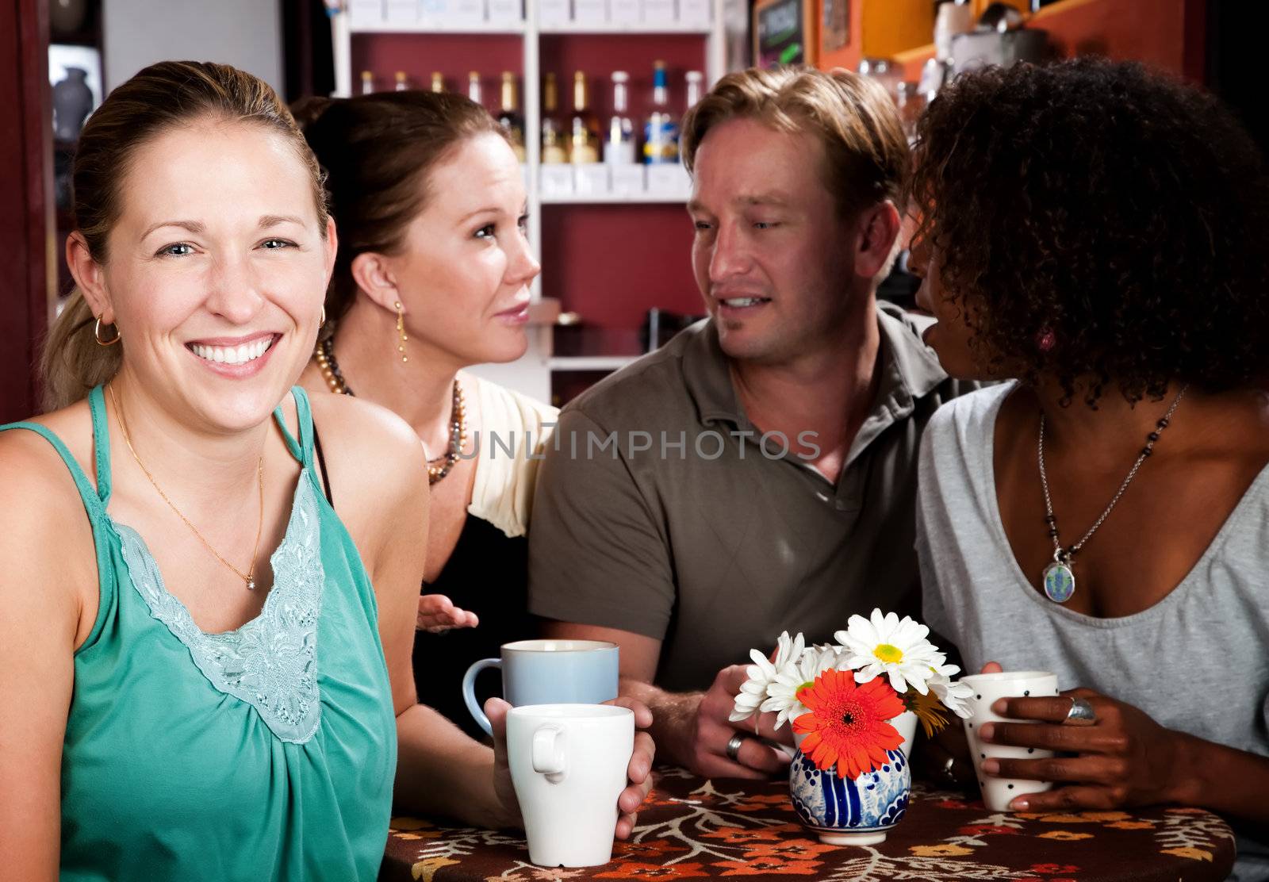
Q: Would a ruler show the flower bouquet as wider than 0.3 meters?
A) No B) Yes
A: A
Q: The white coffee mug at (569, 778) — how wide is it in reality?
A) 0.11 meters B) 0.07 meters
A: B
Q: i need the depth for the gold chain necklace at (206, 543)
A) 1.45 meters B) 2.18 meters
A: A
